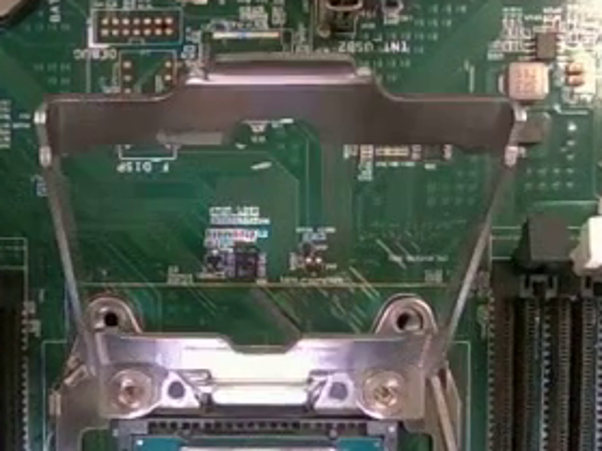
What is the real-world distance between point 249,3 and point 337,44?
0.02 meters

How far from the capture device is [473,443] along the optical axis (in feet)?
0.52

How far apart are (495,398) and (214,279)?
0.06 meters

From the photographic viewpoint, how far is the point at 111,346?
0.15 meters

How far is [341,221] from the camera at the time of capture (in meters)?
0.16

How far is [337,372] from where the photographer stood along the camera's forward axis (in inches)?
6.08

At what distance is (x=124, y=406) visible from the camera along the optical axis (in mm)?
149

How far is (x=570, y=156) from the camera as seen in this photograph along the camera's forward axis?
165mm

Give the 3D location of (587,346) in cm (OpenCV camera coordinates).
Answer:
(5.1, 2.2, 16.0)

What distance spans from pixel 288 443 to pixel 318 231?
3.9 cm

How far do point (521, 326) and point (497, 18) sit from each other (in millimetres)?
57

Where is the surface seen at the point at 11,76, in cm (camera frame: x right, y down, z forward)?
(-5.4, -2.8, 15.6)

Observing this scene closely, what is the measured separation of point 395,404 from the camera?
0.507 feet

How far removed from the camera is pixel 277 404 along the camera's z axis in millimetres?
153

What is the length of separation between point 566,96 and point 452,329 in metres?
0.05

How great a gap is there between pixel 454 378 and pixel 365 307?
0.02 metres

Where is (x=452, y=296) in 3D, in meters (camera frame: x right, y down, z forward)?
(0.028, 0.013, 0.162)

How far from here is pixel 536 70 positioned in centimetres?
16.4
